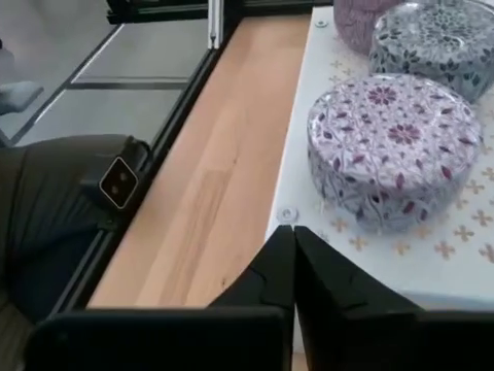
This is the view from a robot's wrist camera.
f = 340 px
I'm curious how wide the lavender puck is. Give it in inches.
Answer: 2.3 inches.
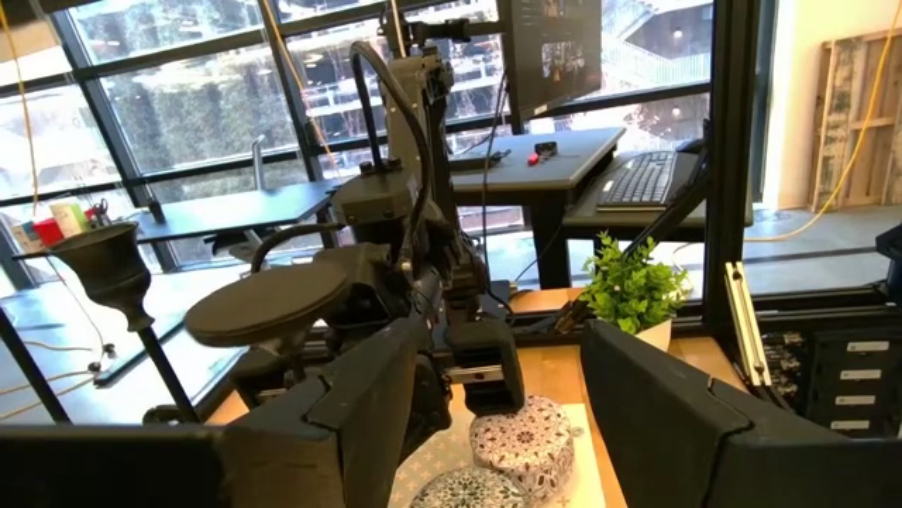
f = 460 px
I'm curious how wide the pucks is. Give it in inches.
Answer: 2.2 inches.
